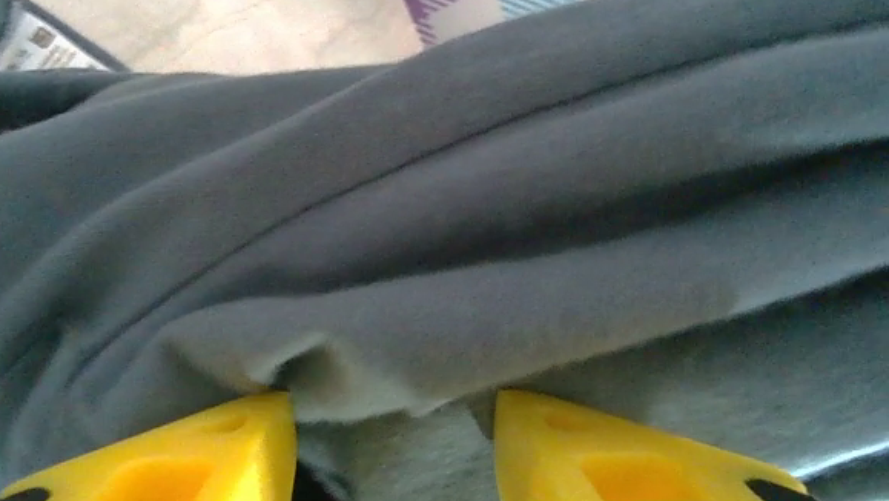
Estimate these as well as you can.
Query: Would panning the wrist camera slightly left bring the small white sewn-in label near column 48, row 51 nearer the image centre?
Result: yes
Query: If you had to point to where the small white sewn-in label near column 48, row 51 isn't, would you point left or right of centre?
Result: right
